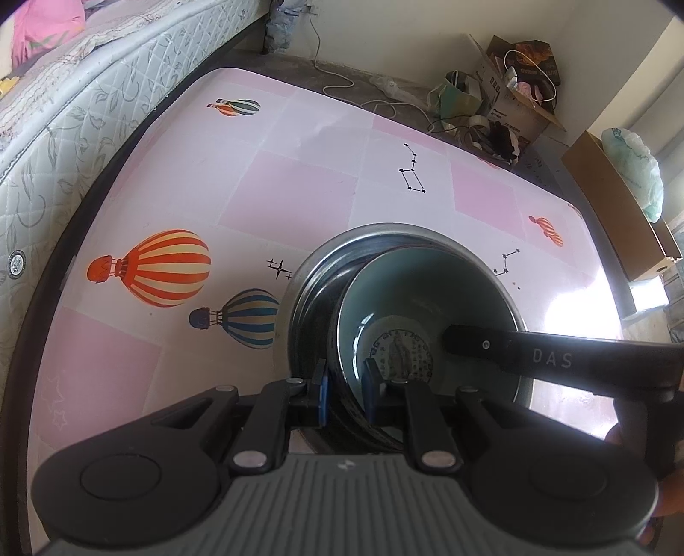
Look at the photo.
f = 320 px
Find the table and give the pixel. -> [278, 188]
the depth at point [470, 247] in cm? Leave out the unit. -> 28.7
Which lies at the greater depth: point [302, 518] or point [410, 108]? -> point [410, 108]
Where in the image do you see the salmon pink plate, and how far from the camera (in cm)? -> salmon pink plate not found
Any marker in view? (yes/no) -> no
